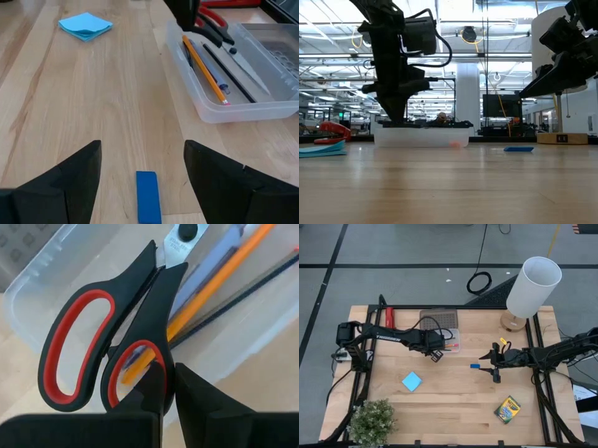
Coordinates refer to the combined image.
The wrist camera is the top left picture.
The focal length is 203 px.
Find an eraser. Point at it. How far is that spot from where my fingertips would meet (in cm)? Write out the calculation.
Where the fingertips would meet: at (142, 147), depth ~ 10.9 cm
Eraser: at (147, 196), depth ~ 18.6 cm
Ahead = object depth - fingertip depth = 18.6 - 10.9 = 7.7 cm
Right of the fingertips ~ 1.3 cm
Down from the fingertips ~ 5.8 cm
Total distance = sqrt(ahead**2 + right**2 + down**2) = sqrt(7.7**2 + 1.3**2 + 5.8**2) = 9.7 cm
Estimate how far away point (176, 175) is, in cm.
20.6
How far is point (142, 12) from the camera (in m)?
0.454
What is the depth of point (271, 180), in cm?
6.2
